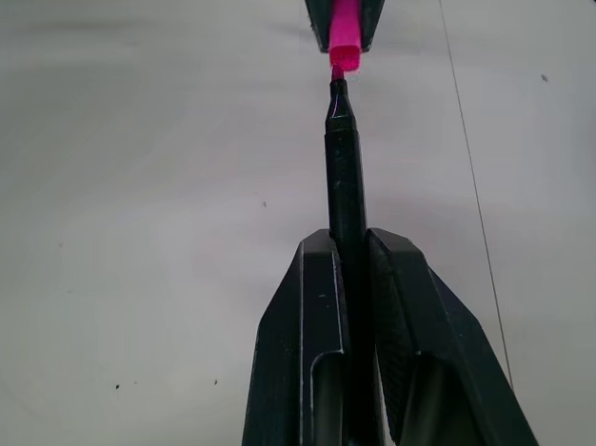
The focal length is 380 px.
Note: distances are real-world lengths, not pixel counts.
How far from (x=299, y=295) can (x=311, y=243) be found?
20mm

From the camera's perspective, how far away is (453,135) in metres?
0.275

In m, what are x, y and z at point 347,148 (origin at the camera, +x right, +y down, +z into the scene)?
(0.013, -0.019, 0.098)

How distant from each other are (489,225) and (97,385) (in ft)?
0.826

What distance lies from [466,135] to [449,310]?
0.249 m

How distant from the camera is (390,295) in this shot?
6.9 centimetres

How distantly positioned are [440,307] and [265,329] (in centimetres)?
3.0

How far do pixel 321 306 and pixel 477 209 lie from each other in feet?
0.733

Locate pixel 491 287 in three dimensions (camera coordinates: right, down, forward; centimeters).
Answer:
(12.0, 4.0, 23.2)

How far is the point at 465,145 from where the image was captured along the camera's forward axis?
0.895 ft

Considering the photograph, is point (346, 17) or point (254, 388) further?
point (346, 17)

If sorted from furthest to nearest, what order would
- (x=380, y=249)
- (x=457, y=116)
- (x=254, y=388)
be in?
(x=457, y=116)
(x=380, y=249)
(x=254, y=388)

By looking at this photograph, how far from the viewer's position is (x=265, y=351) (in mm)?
61

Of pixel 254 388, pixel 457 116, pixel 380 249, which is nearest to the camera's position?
pixel 254 388

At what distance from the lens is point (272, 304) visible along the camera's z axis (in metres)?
0.069

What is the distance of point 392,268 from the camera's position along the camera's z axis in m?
0.071

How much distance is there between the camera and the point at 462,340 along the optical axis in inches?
2.37

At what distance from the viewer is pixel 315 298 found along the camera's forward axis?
65 millimetres

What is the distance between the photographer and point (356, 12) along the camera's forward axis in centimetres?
10.3

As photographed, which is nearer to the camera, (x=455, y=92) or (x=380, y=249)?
(x=380, y=249)

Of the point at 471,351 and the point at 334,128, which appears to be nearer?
the point at 471,351

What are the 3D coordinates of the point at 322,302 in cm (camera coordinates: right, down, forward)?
(0.4, 1.4, 6.4)
